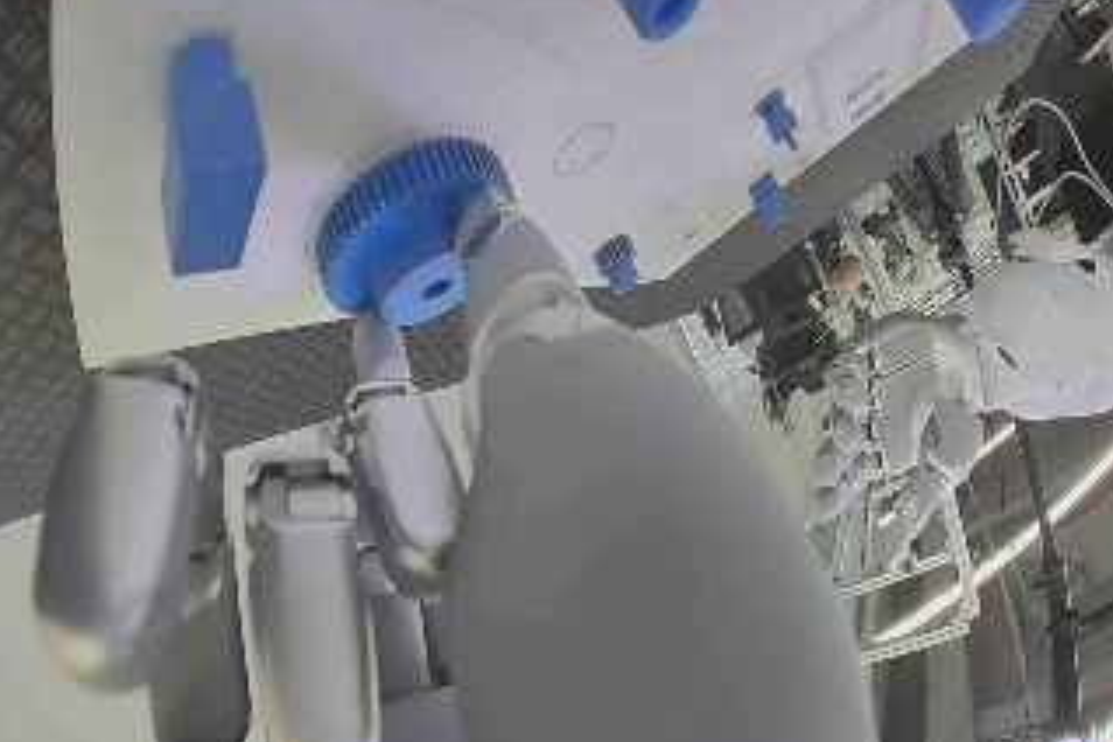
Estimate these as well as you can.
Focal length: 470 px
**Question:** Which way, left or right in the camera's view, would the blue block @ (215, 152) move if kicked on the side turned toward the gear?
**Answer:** Left.

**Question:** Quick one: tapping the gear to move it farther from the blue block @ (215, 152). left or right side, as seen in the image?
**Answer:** Left.

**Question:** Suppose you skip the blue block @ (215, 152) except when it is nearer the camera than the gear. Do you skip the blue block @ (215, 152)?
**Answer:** No.

